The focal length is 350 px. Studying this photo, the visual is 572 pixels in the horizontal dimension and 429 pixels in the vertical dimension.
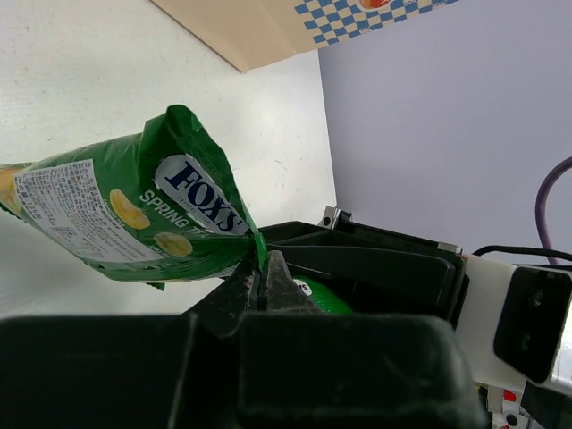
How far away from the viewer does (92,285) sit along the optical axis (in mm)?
258

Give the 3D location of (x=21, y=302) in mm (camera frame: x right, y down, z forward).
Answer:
(-161, 53, 216)

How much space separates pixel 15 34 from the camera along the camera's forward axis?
0.700 ft

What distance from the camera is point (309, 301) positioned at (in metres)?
0.09

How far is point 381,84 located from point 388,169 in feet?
0.56

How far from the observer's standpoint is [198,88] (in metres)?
0.36

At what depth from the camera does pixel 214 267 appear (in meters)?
0.16

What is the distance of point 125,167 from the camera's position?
0.12 metres

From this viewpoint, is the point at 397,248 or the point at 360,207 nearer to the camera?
the point at 397,248

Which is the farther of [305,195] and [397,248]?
[305,195]

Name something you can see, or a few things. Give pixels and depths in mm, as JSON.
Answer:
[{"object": "green-yellow snack bag", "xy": [134, 214], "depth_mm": 133}]

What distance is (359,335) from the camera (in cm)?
3.3

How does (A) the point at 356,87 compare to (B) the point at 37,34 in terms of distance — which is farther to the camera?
(A) the point at 356,87

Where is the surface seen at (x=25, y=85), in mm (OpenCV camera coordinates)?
(-160, -83, 218)

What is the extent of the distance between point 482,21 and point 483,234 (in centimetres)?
38.9

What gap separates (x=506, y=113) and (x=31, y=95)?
70.4 centimetres

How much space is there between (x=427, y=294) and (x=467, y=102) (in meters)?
0.62

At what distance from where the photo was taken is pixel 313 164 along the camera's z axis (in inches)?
25.39
